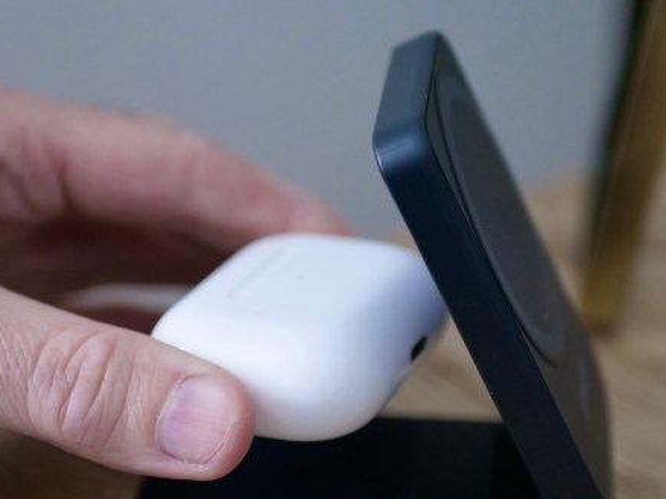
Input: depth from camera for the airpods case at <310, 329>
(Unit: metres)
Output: 0.306 meters.
